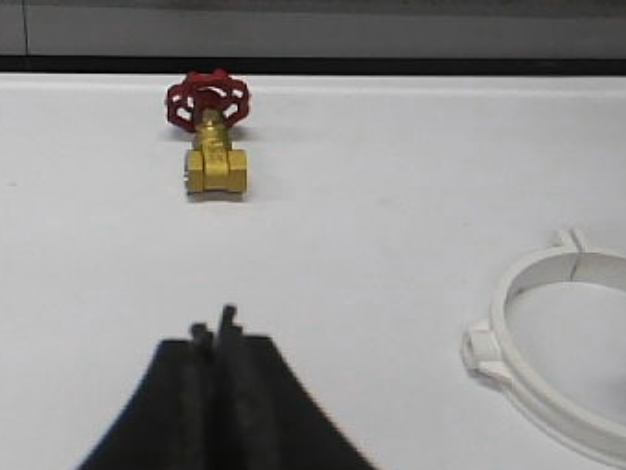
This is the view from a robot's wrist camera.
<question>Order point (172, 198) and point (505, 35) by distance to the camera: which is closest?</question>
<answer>point (172, 198)</answer>
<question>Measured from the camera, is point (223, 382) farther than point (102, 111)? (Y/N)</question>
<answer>N</answer>
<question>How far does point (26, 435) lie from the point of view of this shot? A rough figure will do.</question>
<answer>Somewhere near 38 centimeters.</answer>
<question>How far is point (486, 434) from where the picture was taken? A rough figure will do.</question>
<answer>42 centimeters.</answer>
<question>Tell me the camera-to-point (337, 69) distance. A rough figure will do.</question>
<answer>I'd estimate 64 centimeters.</answer>
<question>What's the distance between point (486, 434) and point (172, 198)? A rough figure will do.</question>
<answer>Just about 21 centimeters.</answer>
